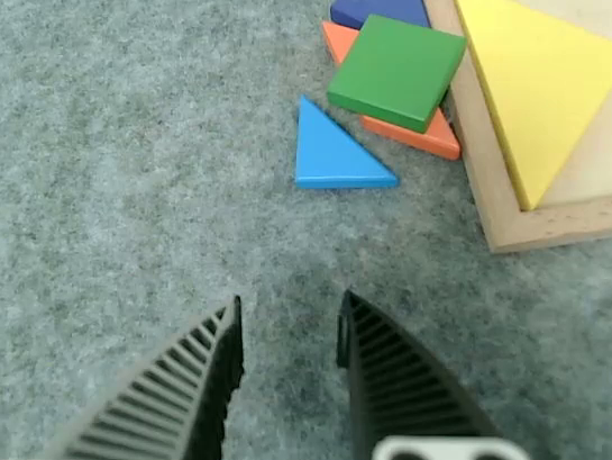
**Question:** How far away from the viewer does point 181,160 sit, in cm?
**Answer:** I'd say 17.1 centimetres.

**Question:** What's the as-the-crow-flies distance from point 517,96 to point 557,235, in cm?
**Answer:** It's about 4.3 centimetres.

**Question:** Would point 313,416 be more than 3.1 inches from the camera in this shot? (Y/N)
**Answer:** Y

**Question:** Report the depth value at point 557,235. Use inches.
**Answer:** That's 5.7 inches.

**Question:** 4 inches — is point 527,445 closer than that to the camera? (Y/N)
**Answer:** N

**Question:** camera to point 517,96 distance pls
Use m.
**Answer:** 0.156 metres, roughly.

